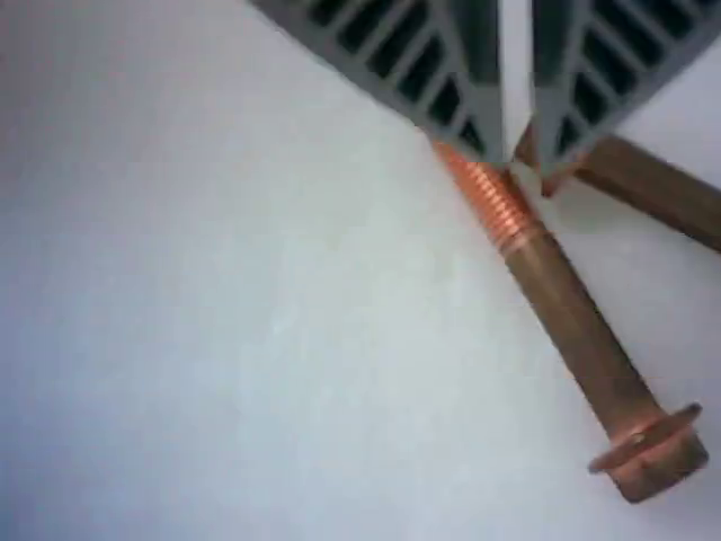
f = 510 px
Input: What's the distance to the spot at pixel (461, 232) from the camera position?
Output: Around 22.1 cm.
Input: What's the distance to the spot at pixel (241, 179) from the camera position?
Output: Around 22.1 cm.
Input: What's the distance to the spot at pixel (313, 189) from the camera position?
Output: Around 22.1 cm.
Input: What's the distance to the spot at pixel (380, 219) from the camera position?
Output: Around 22.1 cm.
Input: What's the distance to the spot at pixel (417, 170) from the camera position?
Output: Around 22.0 cm.
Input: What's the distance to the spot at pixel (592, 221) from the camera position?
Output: Around 22.1 cm.
